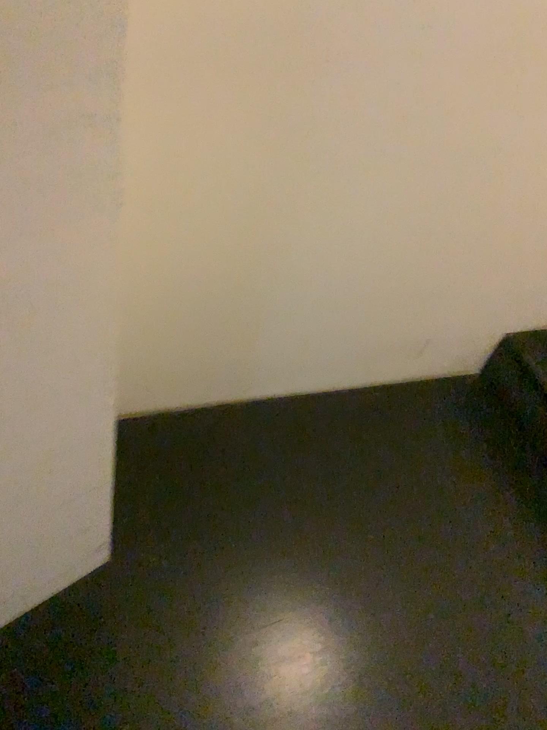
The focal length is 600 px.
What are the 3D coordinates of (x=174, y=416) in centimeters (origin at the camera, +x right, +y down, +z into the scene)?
(-26, 15, 157)

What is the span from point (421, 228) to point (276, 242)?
342mm

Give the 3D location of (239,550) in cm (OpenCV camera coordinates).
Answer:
(-7, 43, 136)

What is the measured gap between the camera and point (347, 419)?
5.56 feet

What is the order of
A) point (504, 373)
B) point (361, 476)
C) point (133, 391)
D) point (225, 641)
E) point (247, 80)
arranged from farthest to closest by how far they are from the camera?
1. point (504, 373)
2. point (361, 476)
3. point (133, 391)
4. point (225, 641)
5. point (247, 80)

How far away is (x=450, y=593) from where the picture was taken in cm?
139

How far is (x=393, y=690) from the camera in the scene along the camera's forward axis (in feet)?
4.02

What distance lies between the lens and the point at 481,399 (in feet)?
6.10

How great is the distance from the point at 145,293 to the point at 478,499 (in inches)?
39.9

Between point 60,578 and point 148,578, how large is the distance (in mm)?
183

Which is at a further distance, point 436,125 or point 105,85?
point 436,125

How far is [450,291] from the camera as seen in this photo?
5.13 ft

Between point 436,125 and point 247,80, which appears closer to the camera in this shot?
point 247,80

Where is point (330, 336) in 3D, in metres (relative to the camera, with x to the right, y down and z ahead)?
(0.15, -0.05, 1.56)

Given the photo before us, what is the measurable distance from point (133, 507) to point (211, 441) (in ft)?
0.87

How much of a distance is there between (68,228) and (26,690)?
0.91 meters

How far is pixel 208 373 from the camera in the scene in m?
1.53

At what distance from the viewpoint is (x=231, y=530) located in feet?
4.56

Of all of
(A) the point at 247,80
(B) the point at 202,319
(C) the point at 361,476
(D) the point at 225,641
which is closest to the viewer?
(A) the point at 247,80

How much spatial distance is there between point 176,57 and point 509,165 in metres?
0.76

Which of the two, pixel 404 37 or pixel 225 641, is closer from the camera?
pixel 404 37

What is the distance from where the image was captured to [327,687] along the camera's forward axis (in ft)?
3.96

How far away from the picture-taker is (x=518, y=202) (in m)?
1.39
